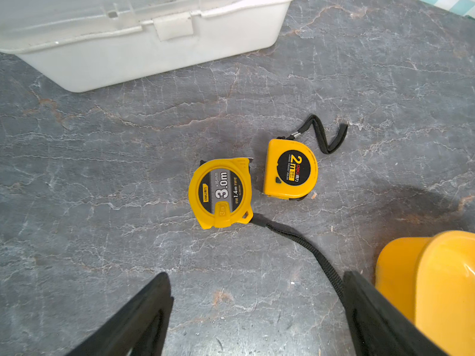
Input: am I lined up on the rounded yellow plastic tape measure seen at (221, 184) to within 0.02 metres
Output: No
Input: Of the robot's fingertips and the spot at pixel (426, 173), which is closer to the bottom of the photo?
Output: The robot's fingertips
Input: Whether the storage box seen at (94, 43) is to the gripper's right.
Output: No
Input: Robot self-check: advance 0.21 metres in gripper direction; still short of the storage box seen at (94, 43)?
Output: No
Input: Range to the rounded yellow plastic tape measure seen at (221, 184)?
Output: 0.182 metres
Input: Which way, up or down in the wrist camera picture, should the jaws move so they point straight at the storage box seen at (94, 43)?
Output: Up
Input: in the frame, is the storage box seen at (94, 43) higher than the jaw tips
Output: Yes
